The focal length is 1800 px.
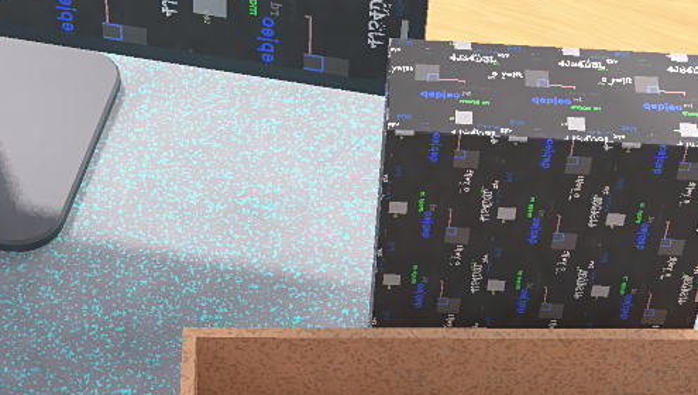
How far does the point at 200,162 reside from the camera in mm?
1083

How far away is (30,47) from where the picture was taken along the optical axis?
113.4 centimetres

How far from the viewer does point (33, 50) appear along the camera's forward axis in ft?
3.71

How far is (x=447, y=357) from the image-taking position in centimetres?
85.0

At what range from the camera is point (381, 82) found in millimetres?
990

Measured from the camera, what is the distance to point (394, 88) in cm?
82.8

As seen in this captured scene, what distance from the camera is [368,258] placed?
103.4 centimetres
